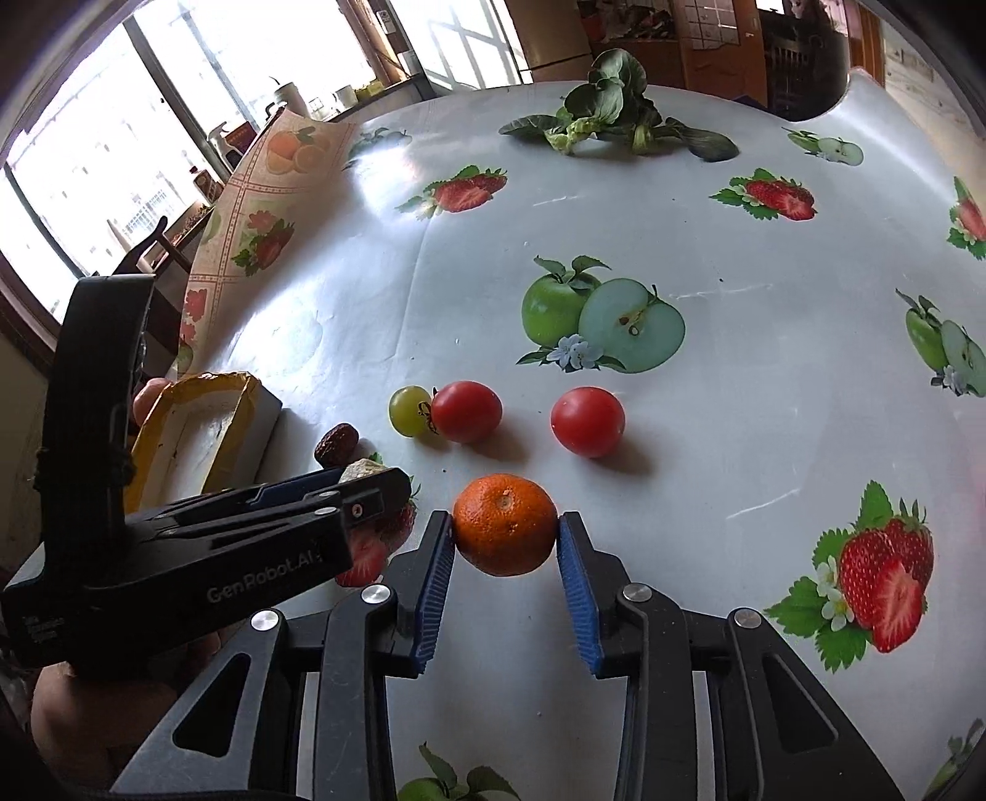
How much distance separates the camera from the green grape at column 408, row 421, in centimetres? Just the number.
19.1
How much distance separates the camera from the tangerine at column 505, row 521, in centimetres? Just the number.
11.3
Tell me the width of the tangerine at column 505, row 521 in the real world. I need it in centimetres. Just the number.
3.3
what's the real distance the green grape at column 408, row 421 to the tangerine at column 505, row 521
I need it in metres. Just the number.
0.097
